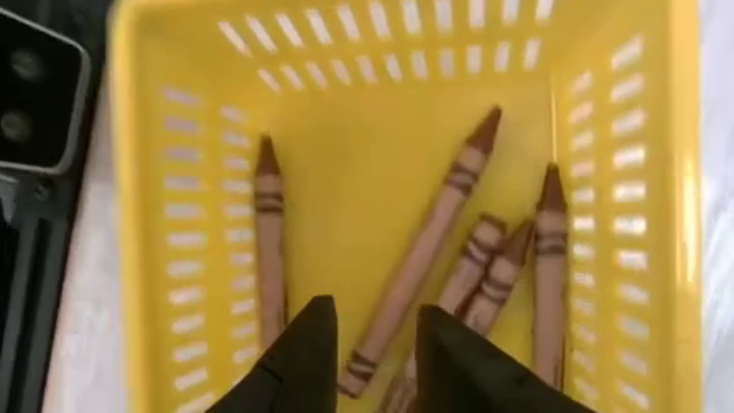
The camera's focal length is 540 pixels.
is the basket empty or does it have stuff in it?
It has several crayons in it.
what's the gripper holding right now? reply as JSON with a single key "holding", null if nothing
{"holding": null}
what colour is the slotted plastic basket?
The basket is yellow.
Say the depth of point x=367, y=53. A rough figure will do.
0.14 m
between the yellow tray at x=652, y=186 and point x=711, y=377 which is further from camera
point x=711, y=377
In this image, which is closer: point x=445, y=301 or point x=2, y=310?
point x=445, y=301
